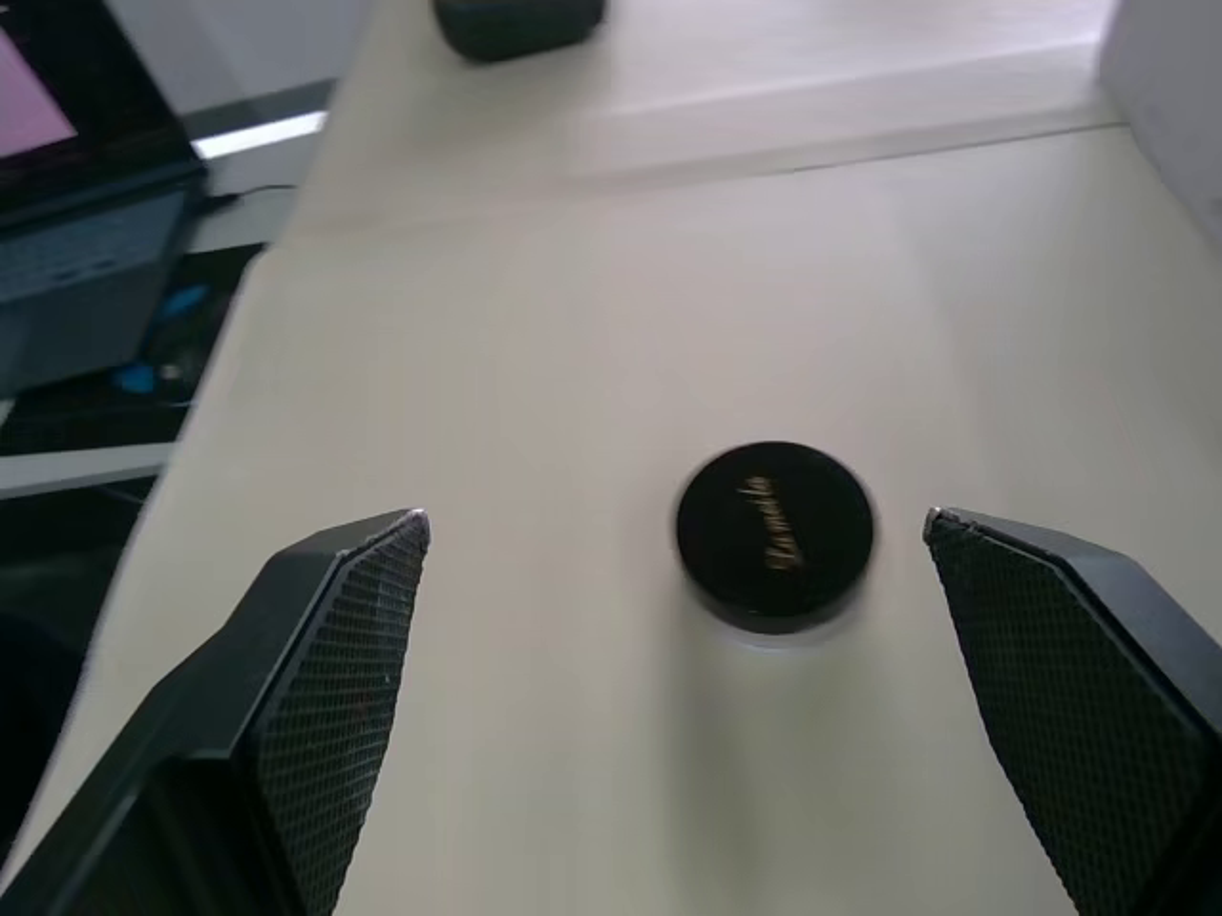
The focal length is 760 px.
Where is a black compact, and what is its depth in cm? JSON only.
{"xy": [774, 523], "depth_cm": 19.0}
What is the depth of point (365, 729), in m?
0.08
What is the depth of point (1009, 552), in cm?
8.1
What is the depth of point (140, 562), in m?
0.26
